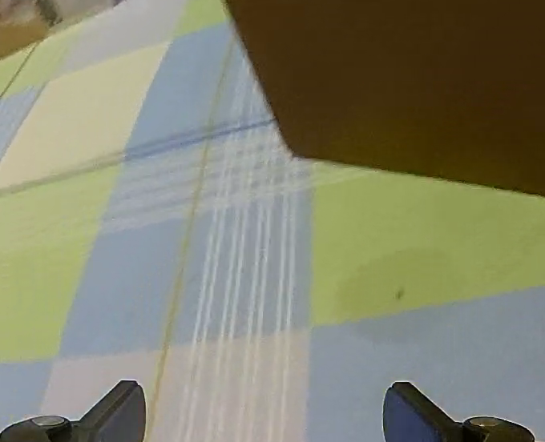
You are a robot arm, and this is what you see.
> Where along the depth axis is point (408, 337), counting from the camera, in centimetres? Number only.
25.8
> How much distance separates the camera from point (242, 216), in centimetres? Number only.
35.1
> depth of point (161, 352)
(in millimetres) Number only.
297
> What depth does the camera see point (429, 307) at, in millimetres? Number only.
266
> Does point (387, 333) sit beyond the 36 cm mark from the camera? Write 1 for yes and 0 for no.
0
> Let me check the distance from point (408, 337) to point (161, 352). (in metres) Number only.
0.124
